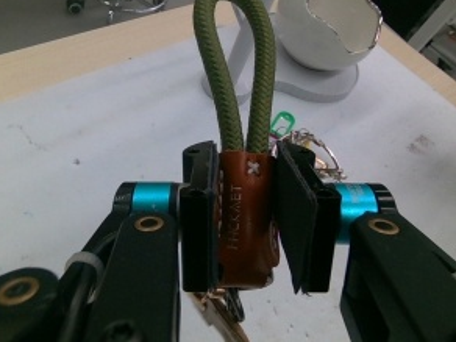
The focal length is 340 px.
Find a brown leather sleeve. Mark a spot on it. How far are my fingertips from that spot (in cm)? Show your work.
Where the fingertips would meet: at (241, 177), depth ≈ 11.4 cm
Brown leather sleeve: at (247, 228), depth ≈ 9.5 cm
Forward = object depth − fingertip depth = 9.5 − 11.4 = -1.9 cm
Right of the fingertips ≈ 0.0 cm
Down from the fingertips ≈ 1.3 cm
Distance = √(forward² + right² + down²) = √((-1.9)² + 0.0² + 1.3²) = 2.3 cm
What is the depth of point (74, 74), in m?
0.38
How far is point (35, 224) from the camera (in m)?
0.26
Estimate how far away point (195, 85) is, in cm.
39.4
